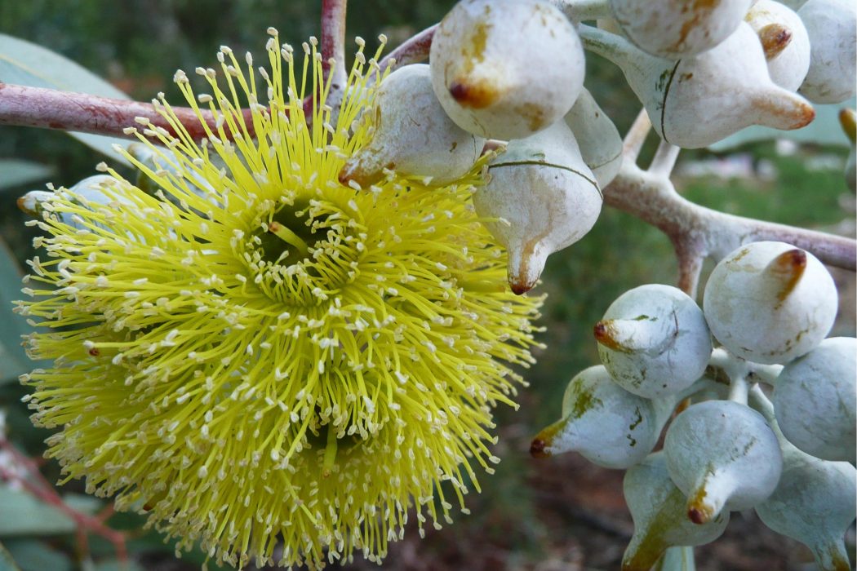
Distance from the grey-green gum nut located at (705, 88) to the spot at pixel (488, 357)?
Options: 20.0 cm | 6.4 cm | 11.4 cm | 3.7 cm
3.7 cm
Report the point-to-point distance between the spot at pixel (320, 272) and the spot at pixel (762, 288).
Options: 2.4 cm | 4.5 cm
4.5 cm
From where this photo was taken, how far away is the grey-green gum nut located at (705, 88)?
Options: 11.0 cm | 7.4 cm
11.0 cm
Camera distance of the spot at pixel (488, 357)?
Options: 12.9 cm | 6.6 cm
12.9 cm
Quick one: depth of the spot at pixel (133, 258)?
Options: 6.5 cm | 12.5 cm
12.5 cm
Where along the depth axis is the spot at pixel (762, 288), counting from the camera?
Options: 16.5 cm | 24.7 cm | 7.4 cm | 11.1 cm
11.1 cm
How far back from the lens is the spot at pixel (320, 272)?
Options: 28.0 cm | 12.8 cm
12.8 cm
